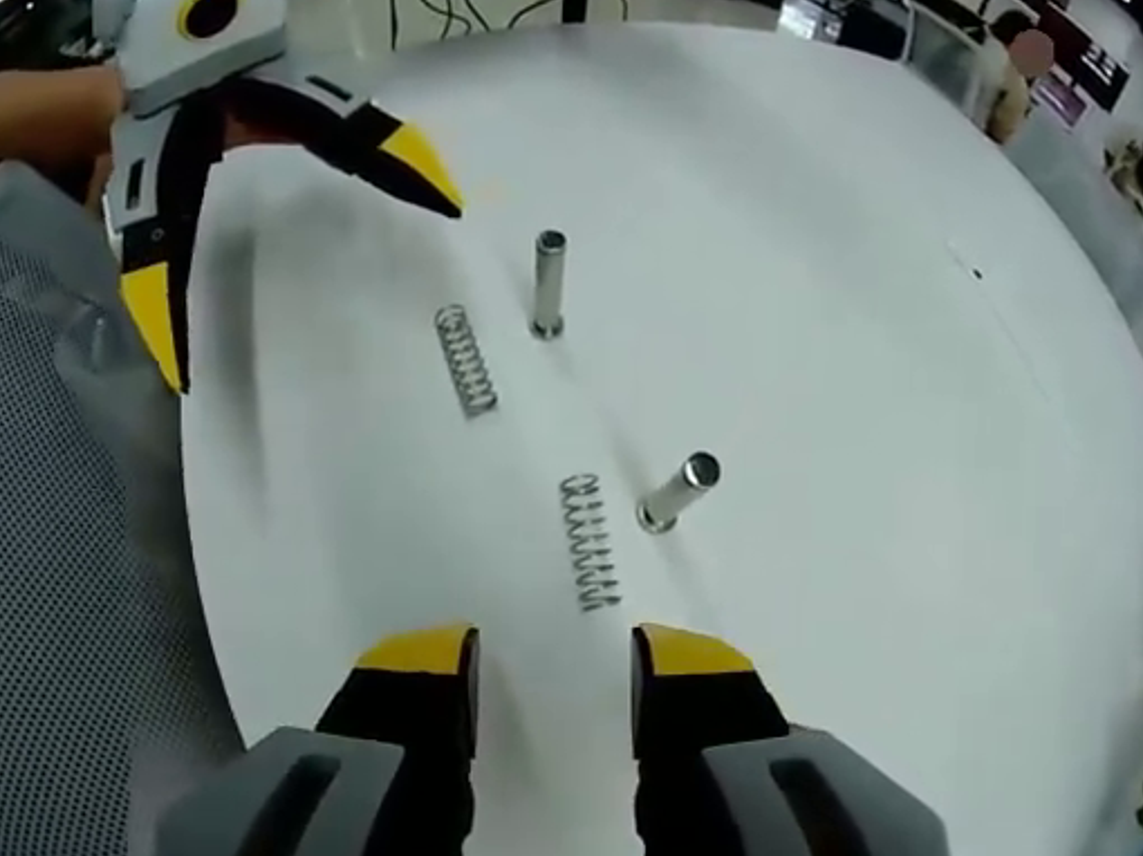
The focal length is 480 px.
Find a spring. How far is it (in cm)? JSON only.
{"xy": [581, 500], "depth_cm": 18.7}
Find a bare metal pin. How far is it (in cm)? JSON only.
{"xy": [547, 321], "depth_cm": 21.2}
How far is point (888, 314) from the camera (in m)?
0.237
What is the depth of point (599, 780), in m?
0.140
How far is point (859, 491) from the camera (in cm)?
18.8
